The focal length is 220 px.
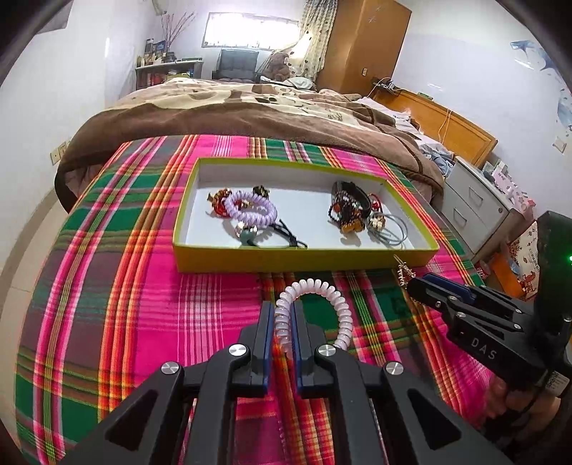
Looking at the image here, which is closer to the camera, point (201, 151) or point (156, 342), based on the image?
point (156, 342)

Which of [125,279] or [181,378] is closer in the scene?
[181,378]

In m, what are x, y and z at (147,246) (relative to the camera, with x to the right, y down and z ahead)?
(-0.127, -0.003, 0.177)

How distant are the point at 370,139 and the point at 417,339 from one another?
86.7 centimetres

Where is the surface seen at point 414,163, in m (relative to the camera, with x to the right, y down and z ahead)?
(0.592, -0.393, 0.809)

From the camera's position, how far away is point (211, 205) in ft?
0.753

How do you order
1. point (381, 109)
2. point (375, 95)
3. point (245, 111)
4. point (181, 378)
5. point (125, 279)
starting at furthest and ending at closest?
point (375, 95), point (381, 109), point (245, 111), point (125, 279), point (181, 378)

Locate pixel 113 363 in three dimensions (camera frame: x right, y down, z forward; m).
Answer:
(-0.119, 0.079, 0.103)

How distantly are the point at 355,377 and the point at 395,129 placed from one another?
1.487 meters

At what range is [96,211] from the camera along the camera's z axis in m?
0.187

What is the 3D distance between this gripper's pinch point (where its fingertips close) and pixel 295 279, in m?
0.059

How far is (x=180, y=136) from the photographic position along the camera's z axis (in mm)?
348

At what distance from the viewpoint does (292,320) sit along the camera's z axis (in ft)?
0.331

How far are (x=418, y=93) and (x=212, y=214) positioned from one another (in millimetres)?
2181

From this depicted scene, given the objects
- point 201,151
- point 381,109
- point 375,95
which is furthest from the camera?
point 375,95

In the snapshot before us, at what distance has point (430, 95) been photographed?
1192mm

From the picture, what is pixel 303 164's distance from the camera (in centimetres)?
27.7

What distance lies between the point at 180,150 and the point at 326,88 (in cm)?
248.9

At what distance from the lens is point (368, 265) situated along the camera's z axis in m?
0.206

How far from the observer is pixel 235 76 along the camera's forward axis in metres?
1.881

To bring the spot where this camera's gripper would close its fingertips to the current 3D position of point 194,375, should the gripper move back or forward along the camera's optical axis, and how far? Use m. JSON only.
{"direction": "back", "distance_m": 0.064}

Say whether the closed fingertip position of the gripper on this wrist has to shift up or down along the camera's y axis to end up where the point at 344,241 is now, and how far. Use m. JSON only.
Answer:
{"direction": "up", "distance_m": 0.045}

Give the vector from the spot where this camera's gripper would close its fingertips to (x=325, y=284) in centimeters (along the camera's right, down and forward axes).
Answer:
(2.7, -1.3, 0.7)

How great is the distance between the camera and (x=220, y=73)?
184.9 cm

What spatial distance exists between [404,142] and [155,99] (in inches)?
46.68

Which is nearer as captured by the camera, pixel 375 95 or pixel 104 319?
pixel 104 319

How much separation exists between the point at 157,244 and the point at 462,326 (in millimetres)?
246
